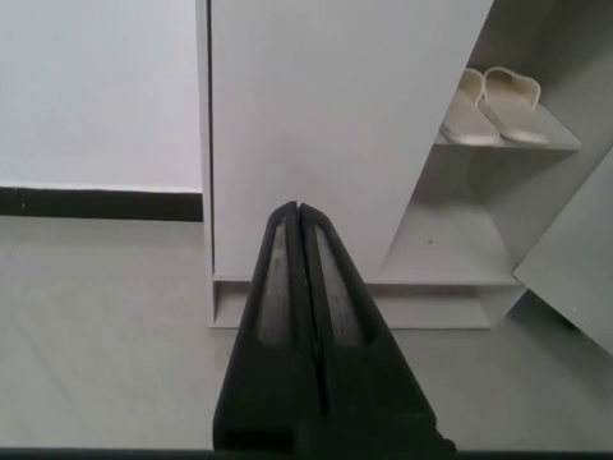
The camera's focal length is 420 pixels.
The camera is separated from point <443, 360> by 24.4 inches.
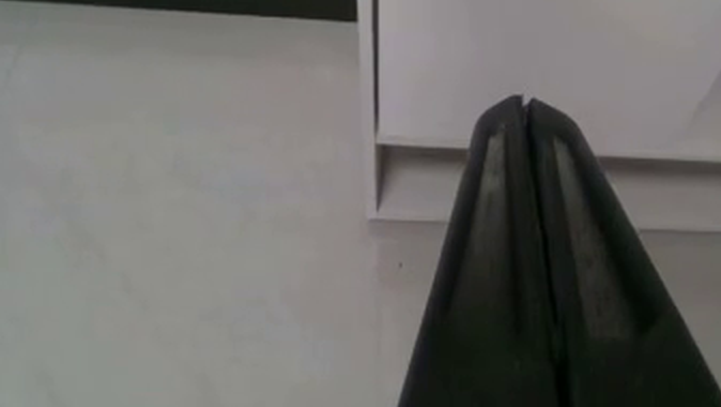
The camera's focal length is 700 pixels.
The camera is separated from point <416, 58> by 15.8 inches.
